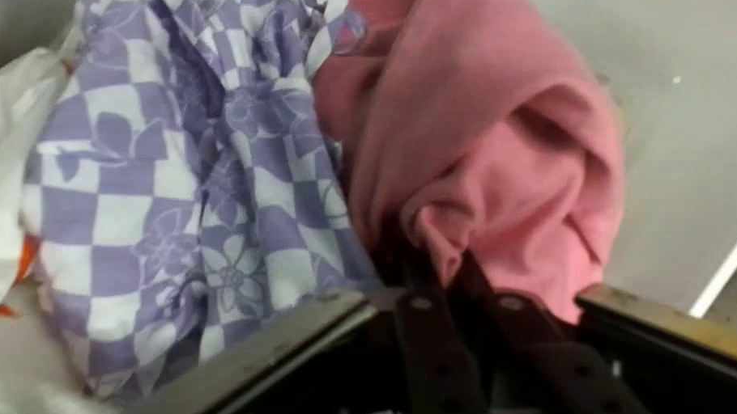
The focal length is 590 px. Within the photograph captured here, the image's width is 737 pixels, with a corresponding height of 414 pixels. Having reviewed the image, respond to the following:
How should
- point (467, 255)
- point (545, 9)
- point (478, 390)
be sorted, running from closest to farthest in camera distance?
point (478, 390), point (467, 255), point (545, 9)

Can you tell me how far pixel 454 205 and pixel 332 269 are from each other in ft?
0.115

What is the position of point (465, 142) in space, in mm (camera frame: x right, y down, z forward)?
(25, -17, 155)

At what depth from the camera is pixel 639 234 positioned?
30.4cm

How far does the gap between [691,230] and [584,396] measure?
21.8 cm

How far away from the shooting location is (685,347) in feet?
0.368

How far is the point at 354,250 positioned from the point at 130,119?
0.077m

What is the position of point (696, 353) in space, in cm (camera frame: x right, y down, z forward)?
(5.9, 2.7, 11.0)

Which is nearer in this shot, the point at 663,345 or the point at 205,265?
the point at 663,345

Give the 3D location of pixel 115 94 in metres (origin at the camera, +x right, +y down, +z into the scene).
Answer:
(-0.074, -0.033, 0.171)

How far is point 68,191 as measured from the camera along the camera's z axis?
16.0 centimetres

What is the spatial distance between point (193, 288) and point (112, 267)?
0.076 feet

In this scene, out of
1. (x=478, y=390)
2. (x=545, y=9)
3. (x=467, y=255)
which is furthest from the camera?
(x=545, y=9)

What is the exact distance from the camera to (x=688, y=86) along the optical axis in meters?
0.329

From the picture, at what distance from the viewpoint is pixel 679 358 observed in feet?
0.363

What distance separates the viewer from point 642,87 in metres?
0.356

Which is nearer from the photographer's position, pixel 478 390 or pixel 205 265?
pixel 478 390

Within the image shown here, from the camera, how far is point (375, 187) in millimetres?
161

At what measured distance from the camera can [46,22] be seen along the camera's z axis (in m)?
0.258

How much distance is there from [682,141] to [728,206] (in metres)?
0.060

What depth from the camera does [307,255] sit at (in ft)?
0.502

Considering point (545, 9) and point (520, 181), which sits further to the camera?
point (545, 9)

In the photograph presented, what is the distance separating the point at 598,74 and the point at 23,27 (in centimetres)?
31.5
